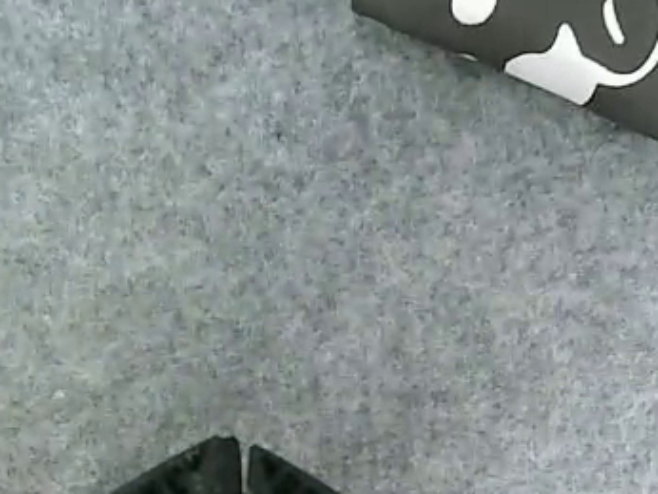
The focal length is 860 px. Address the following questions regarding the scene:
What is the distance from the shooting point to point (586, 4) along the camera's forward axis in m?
0.20

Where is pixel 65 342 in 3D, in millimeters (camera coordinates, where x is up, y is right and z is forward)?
(-25, -68, 218)

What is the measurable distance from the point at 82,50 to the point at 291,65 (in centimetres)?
4.9

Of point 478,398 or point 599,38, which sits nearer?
point 599,38

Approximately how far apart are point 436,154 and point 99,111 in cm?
8.3

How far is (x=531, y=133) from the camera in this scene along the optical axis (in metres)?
0.22

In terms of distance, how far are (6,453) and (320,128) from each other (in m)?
0.12

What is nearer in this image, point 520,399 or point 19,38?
point 19,38

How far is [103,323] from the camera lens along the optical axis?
21.8 cm

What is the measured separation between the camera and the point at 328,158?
215 mm

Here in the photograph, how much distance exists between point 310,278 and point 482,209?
0.154 feet

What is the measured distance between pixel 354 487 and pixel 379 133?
9.7 cm

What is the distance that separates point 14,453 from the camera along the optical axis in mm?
222

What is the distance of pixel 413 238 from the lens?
22.1cm

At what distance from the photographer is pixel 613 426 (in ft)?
0.78

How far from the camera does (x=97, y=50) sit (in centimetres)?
20.5

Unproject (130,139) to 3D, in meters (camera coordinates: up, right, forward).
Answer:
(0.026, -0.048, 0.210)

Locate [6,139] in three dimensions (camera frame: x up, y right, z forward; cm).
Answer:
(2.6, -7.8, 20.7)

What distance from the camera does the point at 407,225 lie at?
0.22 metres

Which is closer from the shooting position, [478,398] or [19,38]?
[19,38]

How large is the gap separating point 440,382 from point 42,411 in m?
0.11
